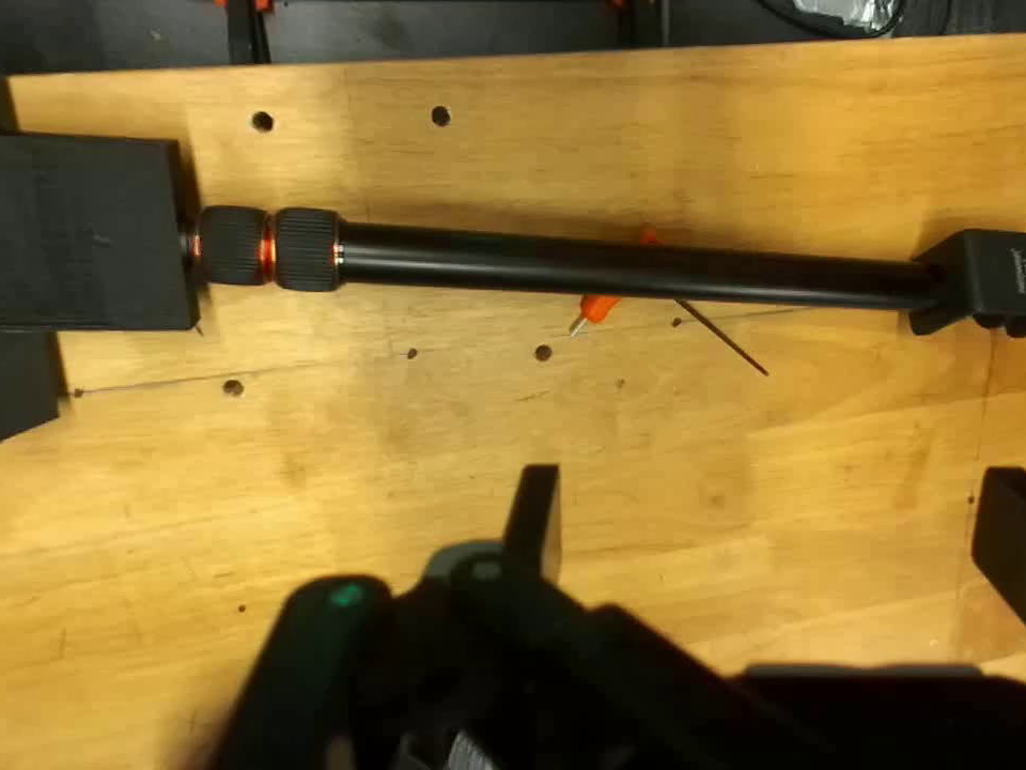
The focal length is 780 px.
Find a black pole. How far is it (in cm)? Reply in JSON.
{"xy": [387, 255], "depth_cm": 35.3}
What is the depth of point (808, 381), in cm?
48.2
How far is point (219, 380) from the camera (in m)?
0.40
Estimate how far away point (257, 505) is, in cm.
42.5
